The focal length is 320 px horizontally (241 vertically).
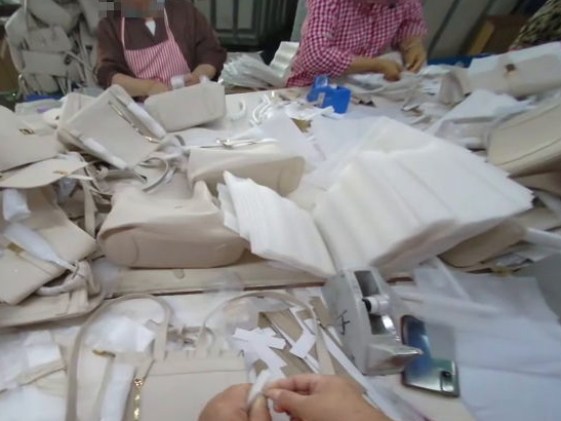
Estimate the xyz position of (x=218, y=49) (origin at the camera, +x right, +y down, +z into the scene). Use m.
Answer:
(-0.262, -0.812, 1.438)

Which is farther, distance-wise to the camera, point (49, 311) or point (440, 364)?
point (440, 364)

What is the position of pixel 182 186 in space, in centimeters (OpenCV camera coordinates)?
(-26.4, -9.1, 86.7)

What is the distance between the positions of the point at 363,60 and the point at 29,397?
5.437 ft

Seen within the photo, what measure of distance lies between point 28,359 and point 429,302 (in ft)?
2.420

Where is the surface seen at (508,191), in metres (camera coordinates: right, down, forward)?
(0.348, -0.028, 0.630)

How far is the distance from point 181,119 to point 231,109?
9.79 inches

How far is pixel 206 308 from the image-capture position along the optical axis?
541 millimetres

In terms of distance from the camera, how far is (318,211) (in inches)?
30.03

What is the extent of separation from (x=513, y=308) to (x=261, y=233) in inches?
19.57

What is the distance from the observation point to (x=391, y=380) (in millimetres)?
497

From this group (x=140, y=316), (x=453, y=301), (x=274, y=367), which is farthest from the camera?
(x=453, y=301)

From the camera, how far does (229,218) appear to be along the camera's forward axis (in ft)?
1.907

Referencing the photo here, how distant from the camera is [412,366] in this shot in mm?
502

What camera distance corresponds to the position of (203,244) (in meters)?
0.553

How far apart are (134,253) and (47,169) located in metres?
0.272

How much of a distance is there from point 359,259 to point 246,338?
0.919ft

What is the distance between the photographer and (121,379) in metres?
0.363

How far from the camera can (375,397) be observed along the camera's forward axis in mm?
461

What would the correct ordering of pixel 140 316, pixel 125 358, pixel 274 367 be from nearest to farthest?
pixel 125 358
pixel 274 367
pixel 140 316

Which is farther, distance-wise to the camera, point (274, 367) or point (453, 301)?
point (453, 301)

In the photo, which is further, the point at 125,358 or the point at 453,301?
the point at 453,301

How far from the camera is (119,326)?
1.542ft
